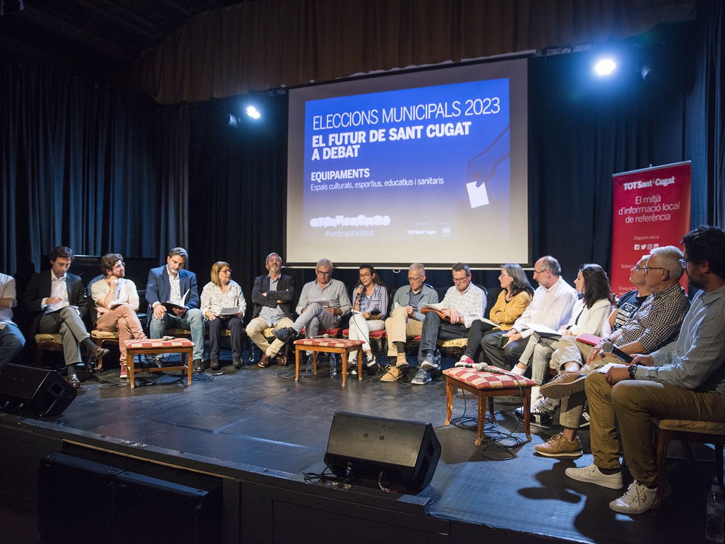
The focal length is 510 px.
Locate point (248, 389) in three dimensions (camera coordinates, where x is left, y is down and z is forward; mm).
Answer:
(963, 989, 4290)

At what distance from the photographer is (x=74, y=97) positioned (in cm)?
597

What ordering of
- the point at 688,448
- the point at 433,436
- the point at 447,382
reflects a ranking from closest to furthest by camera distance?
1. the point at 433,436
2. the point at 688,448
3. the point at 447,382

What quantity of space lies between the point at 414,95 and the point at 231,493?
15.0ft

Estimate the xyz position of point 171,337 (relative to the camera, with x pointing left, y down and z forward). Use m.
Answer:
(1.72, 0.60, 4.60)

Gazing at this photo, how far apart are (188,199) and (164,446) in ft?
16.3

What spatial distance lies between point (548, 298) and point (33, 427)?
140 inches

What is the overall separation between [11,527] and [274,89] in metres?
5.27

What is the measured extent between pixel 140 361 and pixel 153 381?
0.45m

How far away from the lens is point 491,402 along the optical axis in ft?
10.9

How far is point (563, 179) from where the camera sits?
5.18 metres

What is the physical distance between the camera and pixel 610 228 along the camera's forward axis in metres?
4.92

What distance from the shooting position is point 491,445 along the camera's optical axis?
2.89 m

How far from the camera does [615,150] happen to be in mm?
4974

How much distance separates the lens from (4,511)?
2.50 metres

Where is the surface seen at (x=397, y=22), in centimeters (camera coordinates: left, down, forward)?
(-37, -261, 534)

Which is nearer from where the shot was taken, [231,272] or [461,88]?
[461,88]

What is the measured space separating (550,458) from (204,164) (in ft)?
20.0

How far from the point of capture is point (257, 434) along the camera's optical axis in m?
3.04

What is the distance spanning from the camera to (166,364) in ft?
16.9

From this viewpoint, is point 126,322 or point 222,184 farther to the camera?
point 222,184

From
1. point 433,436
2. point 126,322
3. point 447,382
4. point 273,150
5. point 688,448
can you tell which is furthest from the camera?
point 273,150

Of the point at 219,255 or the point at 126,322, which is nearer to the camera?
the point at 126,322
